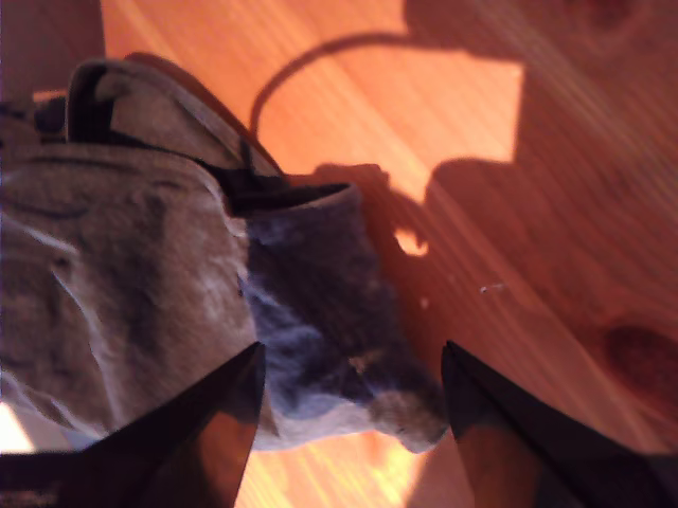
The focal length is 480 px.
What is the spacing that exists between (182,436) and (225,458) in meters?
0.02

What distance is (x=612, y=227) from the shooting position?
127 millimetres

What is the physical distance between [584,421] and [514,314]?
3.6 cm

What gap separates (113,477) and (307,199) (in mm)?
113

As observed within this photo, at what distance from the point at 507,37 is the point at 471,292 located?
73mm

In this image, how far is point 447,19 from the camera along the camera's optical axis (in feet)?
0.45

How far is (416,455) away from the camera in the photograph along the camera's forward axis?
0.565ft

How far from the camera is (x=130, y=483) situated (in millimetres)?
66

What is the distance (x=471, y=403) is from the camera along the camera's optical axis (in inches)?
4.23

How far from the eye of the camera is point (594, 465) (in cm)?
6.6

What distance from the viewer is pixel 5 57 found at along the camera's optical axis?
24.9 cm

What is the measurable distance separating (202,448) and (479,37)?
12.3cm

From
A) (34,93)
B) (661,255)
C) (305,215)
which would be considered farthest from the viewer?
(34,93)

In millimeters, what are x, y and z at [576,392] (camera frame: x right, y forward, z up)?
(67, 140, -40)

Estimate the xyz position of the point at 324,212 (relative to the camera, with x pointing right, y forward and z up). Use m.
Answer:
(-0.007, 0.152, 0.013)

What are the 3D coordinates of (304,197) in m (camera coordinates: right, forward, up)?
(-0.014, 0.165, 0.019)

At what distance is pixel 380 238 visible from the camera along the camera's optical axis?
0.531ft

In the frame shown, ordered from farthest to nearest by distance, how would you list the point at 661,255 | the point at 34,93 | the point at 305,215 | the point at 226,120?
the point at 34,93, the point at 226,120, the point at 305,215, the point at 661,255

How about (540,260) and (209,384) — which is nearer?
(209,384)

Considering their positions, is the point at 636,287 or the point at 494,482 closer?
the point at 494,482

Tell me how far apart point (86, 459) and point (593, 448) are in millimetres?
75

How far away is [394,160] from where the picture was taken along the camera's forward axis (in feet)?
0.50

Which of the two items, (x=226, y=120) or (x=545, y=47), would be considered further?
(x=226, y=120)
